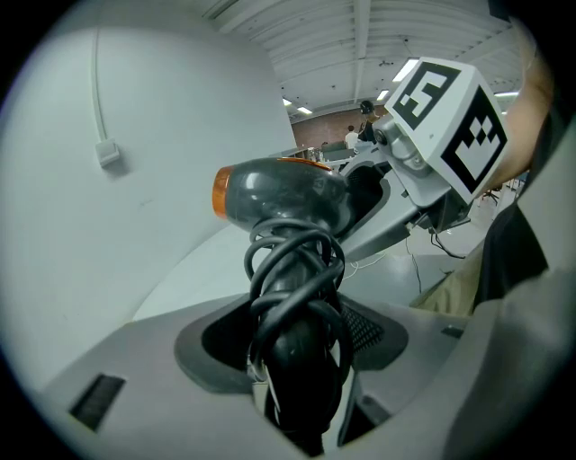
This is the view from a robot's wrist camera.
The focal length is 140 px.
Question: What's the camera depth reading for pixel [281, 179]?
(1) 0.072 m
(2) 0.113 m
Answer: 2

Question: please estimate depth for pixel [357, 322]
(1) 0.074 m
(2) 0.215 m
(3) 0.367 m
(4) 0.126 m
Answer: 1

Question: depth of pixel [337, 325]
(1) 0.048 m
(2) 0.084 m
Answer: 2

Question: Pixel [357, 322] is how far from pixel [256, 304]?
(1) 0.046 m
(2) 0.072 m
Answer: 2

Question: Please give distance of pixel [254, 179] from pixel [273, 180].
Answer: 0.017 m

Question: how far away is pixel [273, 180] from the camera in this shot
(1) 0.012 m
(2) 0.113 m
(3) 0.025 m
(4) 0.054 m
Answer: 2

Question: Taking depth into account, what's the distance between pixel [281, 179] and pixel [222, 134]?
(1) 0.681 m
(2) 0.992 m
Answer: 2

